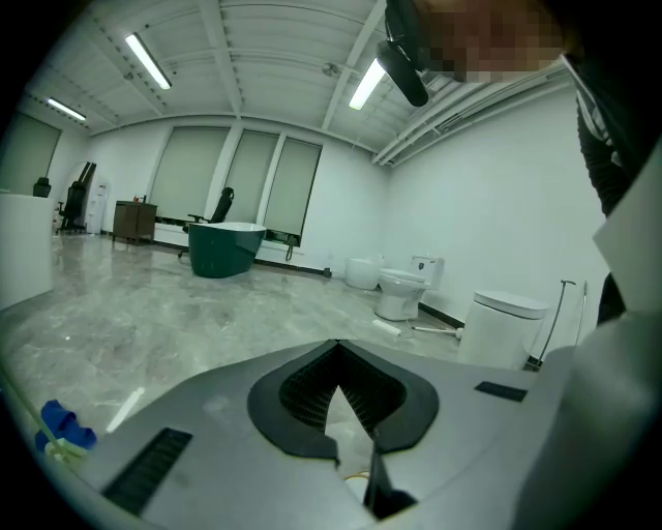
<question>Compute the depth of the surface at (331, 316) in camera coordinates. Use m.</question>
<answer>1.24 m</answer>
<question>Compute the depth of the surface at (444, 139) in camera coordinates. Use m.</question>
<answer>1.69 m</answer>
<question>Compute the depth of the dark green bathtub near (219, 248) in camera coordinates. Use m.</question>
<answer>1.38 m</answer>
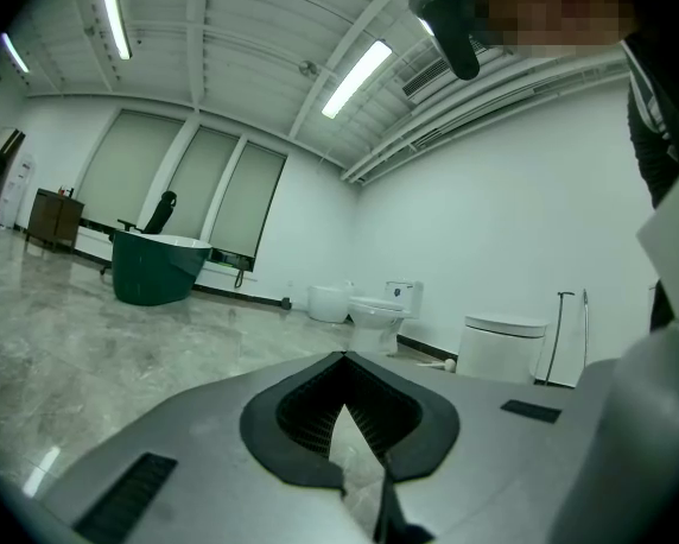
<question>Compute the depth of the surface at (324, 280) in camera coordinates. Use m.</question>
<answer>3.10 m</answer>
<question>Compute the depth of the surface at (350, 175) in camera coordinates. Use m.</question>
<answer>3.23 m</answer>
<question>Compute the depth of the surface at (240, 201) in camera coordinates. Use m.</question>
<answer>2.57 m</answer>
